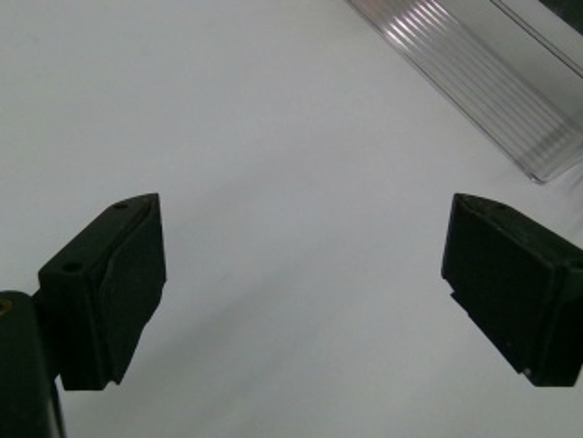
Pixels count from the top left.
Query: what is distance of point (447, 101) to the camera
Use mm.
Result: 314 mm.
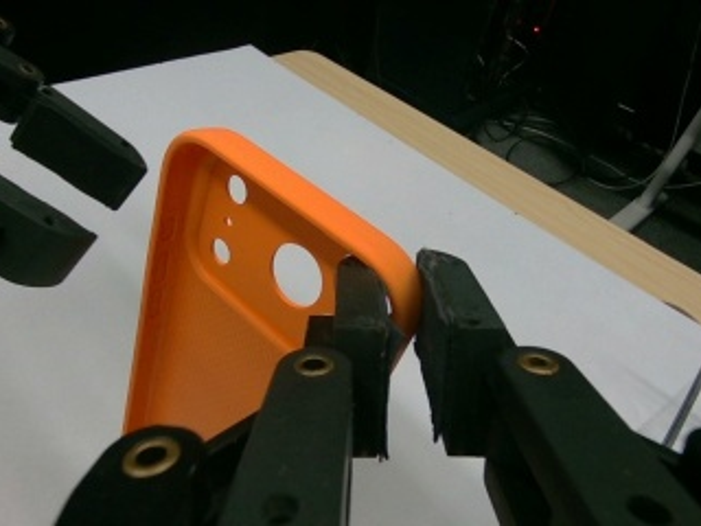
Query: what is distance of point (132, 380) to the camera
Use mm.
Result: 155 mm.
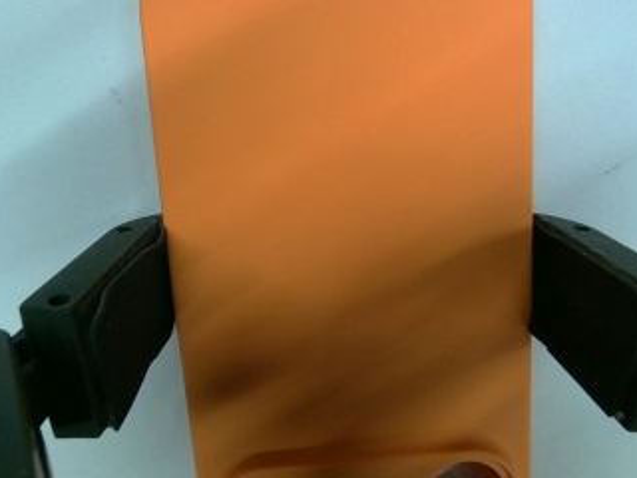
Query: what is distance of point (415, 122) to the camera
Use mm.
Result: 79 mm.
